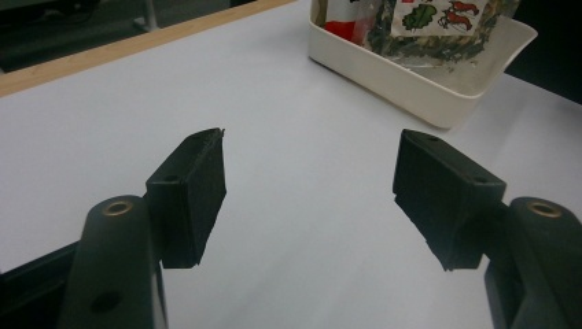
Can you tell how far the tray located at column 412, row 89 is from the camera? -> About 32.5 cm.
How much distance separates the camera from the surface at column 247, row 58? -> About 39.0 cm.
What distance separates the surface at column 6, row 243 from the camera? -> About 19.5 cm.
